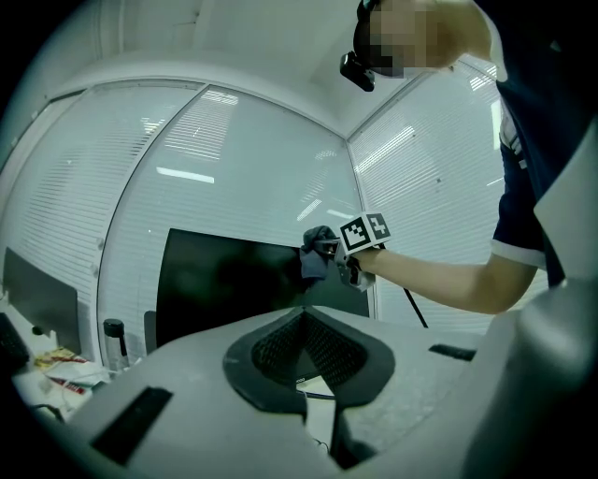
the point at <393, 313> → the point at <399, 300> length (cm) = 8.3
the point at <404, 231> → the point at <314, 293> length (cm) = 64.8
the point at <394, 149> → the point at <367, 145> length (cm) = 27.6
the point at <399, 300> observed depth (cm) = 63.9
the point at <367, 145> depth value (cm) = 96.4
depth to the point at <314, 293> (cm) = 37.9
